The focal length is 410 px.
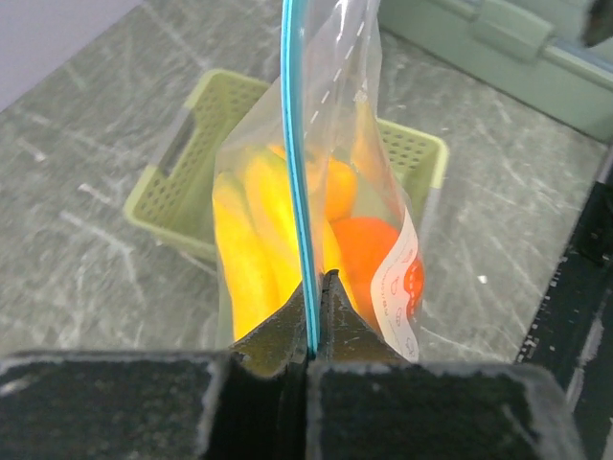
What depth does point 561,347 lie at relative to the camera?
1.469 ft

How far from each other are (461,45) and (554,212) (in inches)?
10.41

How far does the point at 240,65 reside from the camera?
0.606 m

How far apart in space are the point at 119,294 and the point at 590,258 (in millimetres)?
564

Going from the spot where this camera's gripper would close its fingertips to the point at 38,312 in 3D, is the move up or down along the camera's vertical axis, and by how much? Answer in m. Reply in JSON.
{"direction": "down", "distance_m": 0.071}

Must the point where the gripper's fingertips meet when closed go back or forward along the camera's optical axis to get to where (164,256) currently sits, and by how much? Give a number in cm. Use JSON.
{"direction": "forward", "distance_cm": 34.4}

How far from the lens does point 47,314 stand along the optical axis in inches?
18.41

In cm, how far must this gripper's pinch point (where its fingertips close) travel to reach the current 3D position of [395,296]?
4.9

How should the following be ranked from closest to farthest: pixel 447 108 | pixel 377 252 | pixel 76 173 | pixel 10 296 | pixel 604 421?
pixel 377 252
pixel 604 421
pixel 10 296
pixel 76 173
pixel 447 108

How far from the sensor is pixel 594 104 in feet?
1.681

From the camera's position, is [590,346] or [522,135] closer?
[590,346]

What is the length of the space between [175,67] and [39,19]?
16.6 cm

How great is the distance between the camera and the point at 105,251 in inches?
19.52

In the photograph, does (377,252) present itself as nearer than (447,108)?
Yes

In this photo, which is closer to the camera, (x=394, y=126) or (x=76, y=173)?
(x=394, y=126)

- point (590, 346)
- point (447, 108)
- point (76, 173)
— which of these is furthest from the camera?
point (447, 108)

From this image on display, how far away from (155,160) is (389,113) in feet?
1.037

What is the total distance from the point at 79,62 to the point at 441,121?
0.514 meters

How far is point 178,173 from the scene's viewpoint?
48.7 cm

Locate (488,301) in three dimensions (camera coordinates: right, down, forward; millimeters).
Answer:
(217, 84, 472)

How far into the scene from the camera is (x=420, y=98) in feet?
1.922

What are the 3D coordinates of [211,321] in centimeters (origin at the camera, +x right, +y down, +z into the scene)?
(-10.3, 10.1, 46.4)

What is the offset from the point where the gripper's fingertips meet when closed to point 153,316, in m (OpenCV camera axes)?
(-0.173, 0.076, 0.317)

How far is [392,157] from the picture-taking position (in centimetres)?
51.3

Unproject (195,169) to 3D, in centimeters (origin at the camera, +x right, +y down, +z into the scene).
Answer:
(-13.4, -7.5, 52.2)

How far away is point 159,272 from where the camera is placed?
1.592 ft

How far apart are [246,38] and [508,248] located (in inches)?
18.78
